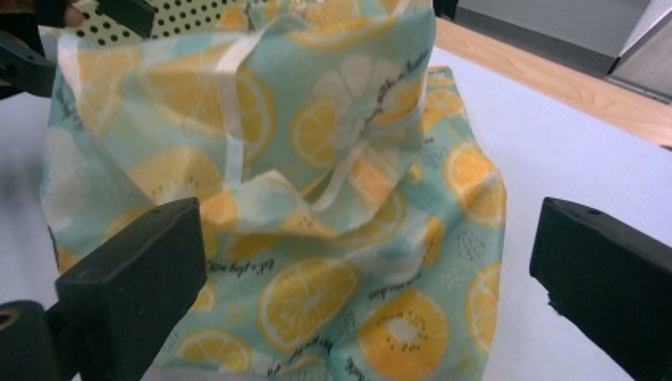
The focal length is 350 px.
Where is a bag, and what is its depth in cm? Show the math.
Pixel: (317, 238)
Edges: (42, 190), (504, 190)
Size in the image = 504 - 42 = 462 px
Real size: about 22.3 cm
Depth = focal length * real size / size in the image = 350 * 22.3 / 462 = 16.9 cm
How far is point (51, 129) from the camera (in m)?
0.15
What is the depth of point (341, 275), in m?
0.17
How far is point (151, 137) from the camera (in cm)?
13.9
